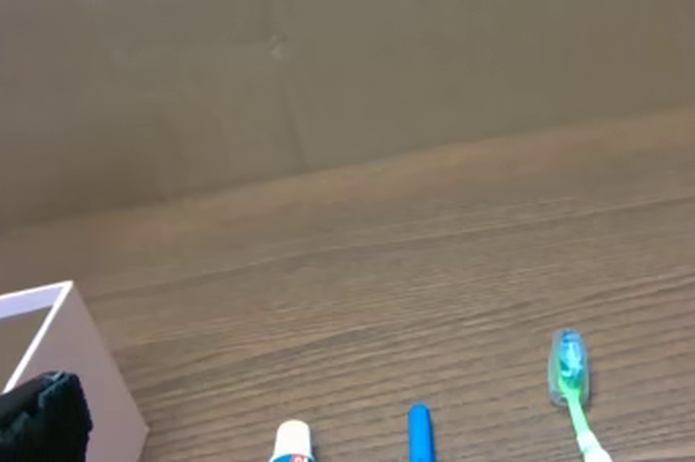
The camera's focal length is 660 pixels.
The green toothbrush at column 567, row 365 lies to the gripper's right.
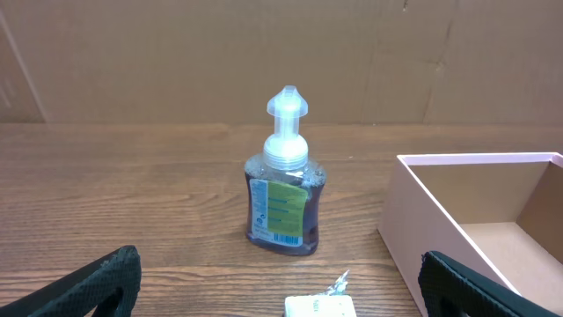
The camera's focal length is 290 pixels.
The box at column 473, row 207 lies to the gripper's right.
